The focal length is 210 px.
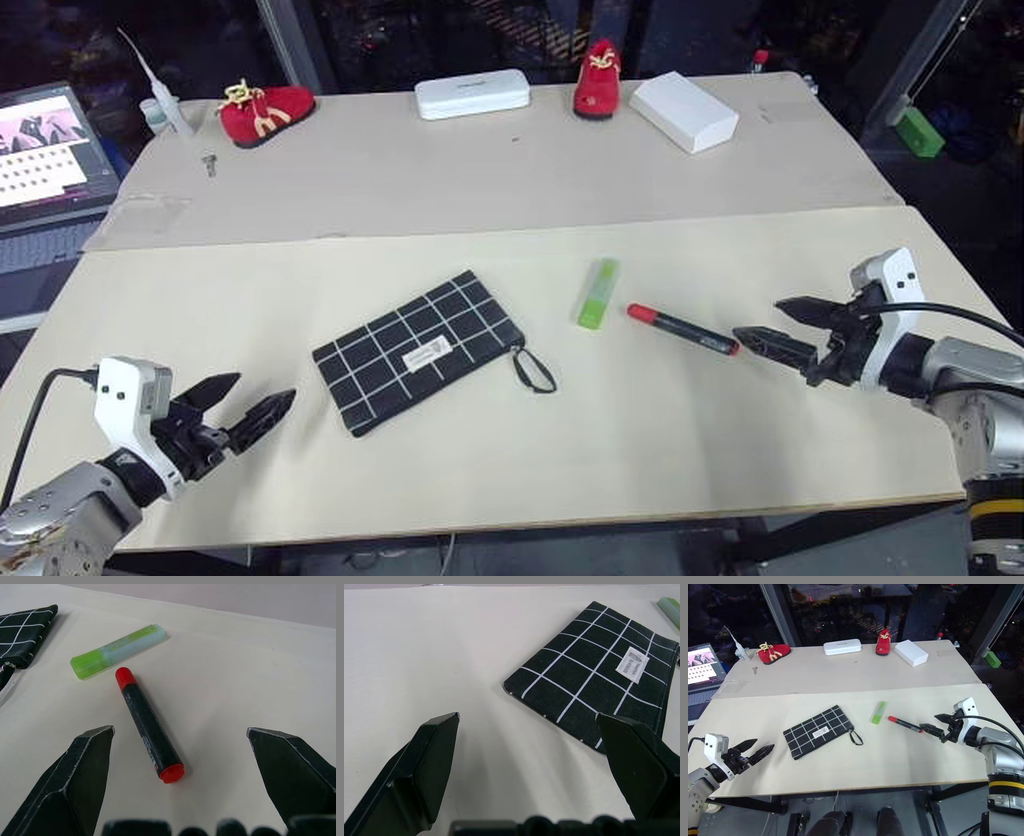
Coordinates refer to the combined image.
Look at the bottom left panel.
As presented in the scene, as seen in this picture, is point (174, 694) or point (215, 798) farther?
point (174, 694)

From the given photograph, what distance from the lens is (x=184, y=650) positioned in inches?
9.92

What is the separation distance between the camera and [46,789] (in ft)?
0.19

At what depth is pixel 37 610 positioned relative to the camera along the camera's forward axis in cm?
32.4

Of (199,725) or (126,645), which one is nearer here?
(199,725)

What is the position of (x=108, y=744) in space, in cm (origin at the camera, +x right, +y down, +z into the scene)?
(-2.6, 1.6, 9.3)

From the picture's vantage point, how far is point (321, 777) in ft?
0.20

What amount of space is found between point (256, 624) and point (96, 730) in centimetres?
25.8

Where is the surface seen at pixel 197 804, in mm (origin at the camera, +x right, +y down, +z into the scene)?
(22, 66, 144)

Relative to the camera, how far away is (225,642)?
0.826 ft

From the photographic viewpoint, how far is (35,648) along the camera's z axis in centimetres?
28.8

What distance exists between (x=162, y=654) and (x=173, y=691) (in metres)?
0.06

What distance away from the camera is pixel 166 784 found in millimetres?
156

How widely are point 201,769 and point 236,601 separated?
26.2cm

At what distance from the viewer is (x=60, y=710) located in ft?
0.71

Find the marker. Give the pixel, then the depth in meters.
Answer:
[150,725], 0.176 meters

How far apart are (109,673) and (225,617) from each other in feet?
0.58

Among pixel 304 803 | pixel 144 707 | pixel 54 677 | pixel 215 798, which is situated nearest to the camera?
pixel 304 803
